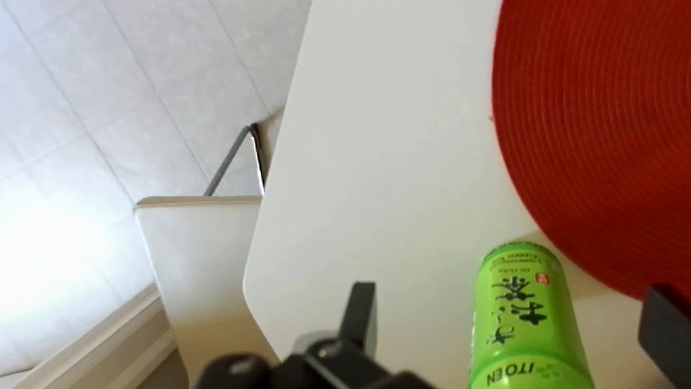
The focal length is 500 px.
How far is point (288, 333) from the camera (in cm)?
46.3
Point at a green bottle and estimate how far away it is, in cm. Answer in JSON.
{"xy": [529, 366], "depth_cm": 23.9}
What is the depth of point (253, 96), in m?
1.130
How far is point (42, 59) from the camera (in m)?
1.166
